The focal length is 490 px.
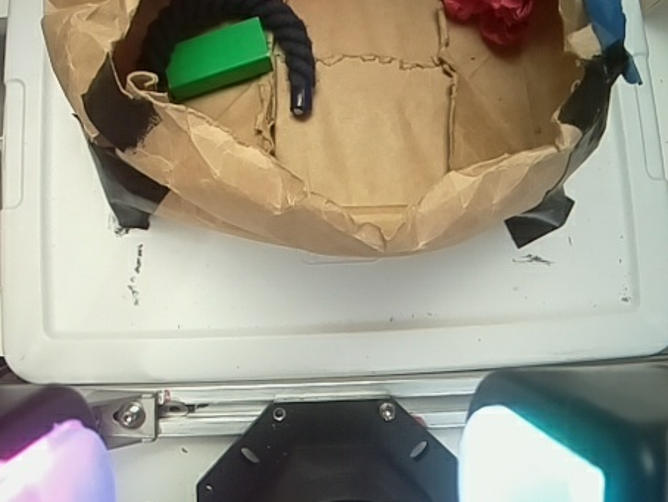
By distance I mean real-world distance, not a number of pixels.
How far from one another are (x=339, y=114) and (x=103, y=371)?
0.678 ft

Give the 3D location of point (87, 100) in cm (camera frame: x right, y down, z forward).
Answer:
(-9.0, -5.5, 16.6)

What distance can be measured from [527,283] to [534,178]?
132mm

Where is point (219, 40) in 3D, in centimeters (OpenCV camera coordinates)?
(-6.6, -12.3, 27.5)

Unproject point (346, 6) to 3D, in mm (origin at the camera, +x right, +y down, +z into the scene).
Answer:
(9, -153, 301)

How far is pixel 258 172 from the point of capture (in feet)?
0.532

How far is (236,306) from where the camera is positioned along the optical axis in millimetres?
279

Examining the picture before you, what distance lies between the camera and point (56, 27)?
18.5 cm

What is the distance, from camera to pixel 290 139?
0.943 ft

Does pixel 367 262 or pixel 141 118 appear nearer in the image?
pixel 141 118

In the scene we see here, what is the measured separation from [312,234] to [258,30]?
166mm

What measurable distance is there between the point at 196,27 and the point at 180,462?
259 millimetres

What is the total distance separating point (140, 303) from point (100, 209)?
2.46 inches

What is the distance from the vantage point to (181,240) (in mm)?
280

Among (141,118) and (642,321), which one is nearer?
(141,118)

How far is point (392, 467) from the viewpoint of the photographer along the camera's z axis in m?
0.245

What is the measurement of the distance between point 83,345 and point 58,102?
0.501 ft

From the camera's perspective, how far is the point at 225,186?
167 millimetres

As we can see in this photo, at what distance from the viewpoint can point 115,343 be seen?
0.270m

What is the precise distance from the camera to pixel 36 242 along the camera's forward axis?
0.271 metres
